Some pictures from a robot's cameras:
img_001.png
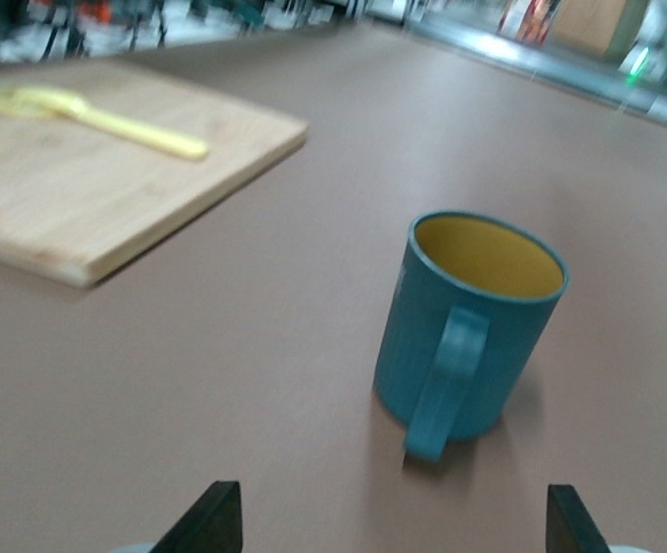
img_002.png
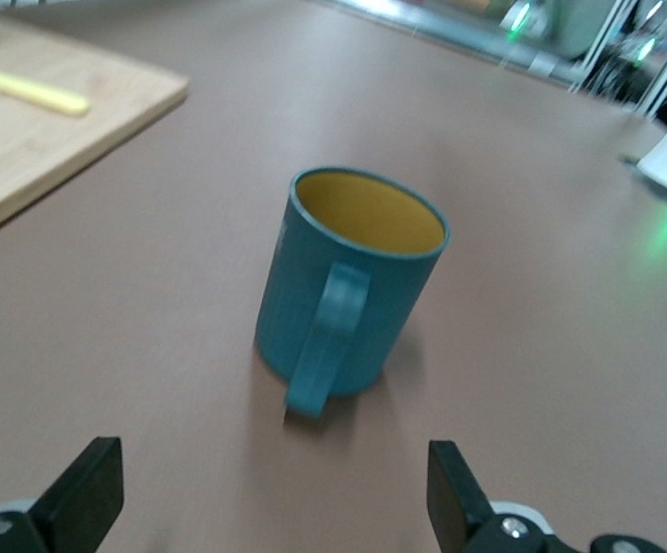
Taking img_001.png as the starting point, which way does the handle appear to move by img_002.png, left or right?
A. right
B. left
B. left
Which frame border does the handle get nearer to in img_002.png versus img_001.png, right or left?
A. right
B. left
B. left
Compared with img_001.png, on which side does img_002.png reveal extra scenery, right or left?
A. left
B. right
B. right
